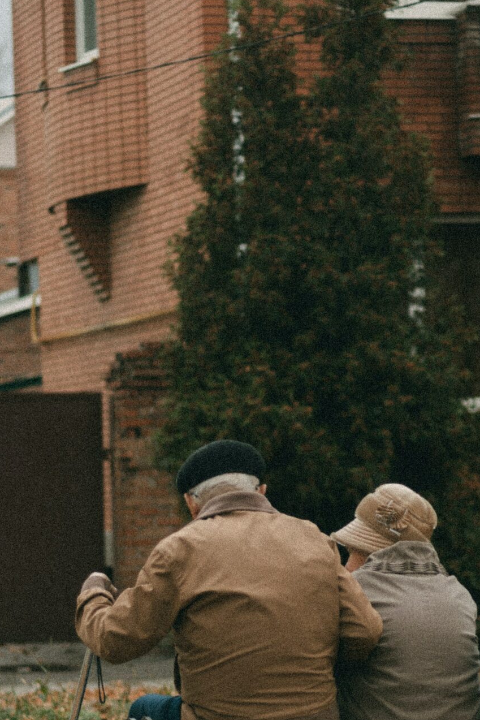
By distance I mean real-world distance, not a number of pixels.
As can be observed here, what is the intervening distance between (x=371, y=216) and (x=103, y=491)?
3.96 m

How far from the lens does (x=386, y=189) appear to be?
14.8m

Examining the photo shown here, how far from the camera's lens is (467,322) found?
18.3 meters

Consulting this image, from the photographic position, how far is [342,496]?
1428 cm

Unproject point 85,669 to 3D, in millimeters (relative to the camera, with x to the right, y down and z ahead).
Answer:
(-569, 1135, 7004)

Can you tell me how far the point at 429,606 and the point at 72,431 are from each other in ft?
34.7

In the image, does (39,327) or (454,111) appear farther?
(39,327)

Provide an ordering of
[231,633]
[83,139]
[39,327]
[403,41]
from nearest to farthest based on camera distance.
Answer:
[231,633] → [403,41] → [83,139] → [39,327]

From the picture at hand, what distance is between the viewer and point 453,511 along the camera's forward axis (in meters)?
14.6

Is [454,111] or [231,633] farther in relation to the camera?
[454,111]

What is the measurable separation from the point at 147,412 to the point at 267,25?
12.0 feet

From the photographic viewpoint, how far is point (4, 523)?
55.5ft

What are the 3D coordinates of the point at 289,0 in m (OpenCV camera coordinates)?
(0.46, -3.36, 18.10)

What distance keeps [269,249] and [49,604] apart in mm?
4281

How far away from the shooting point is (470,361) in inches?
665

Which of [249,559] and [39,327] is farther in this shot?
[39,327]

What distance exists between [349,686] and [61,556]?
10452 millimetres

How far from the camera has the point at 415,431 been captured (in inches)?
567

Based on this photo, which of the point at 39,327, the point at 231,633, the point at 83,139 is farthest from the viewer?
the point at 39,327

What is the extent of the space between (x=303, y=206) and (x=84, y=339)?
25.0 ft

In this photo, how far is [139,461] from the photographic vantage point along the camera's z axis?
55.5 feet

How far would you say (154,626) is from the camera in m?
6.43

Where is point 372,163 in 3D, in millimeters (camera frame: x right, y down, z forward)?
(1038, -1534, 14995)
